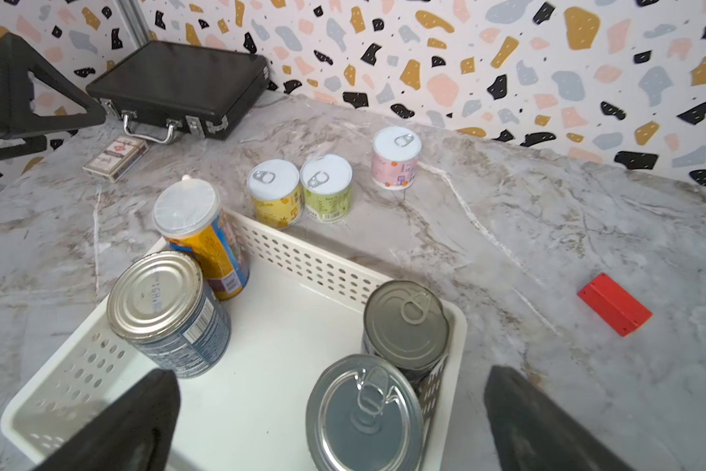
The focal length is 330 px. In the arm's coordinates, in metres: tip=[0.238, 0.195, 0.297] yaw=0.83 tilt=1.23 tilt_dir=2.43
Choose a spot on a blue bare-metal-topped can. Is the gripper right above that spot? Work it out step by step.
Blue bare-metal-topped can: pixel (364, 423)
Spot straight below the gripper: (351, 469)
Offset right in the image ≈ 0.010 m
Offset up in the image ≈ 0.025 m
Image right, in the arm's axes = (cos(yaw), sin(yaw)) = (cos(0.83), sin(0.83)) = (0.675, 0.738)
Image up, in the arm's axes = (-sin(yaw), cos(yaw)) = (-0.738, 0.675)
Move = offset right × image right + offset up × image up = 0.010 × (0.675, 0.738) + 0.025 × (-0.738, 0.675) = (-0.012, 0.024) m
New position = tip + move = (0.238, 0.195) + (-0.012, 0.024) = (0.226, 0.219) m
Distance to move = √((-0.012)² + 0.024²) = 0.027 m
Lined up (within 0.02 m)? 0.027 ≥ 0.02, so no
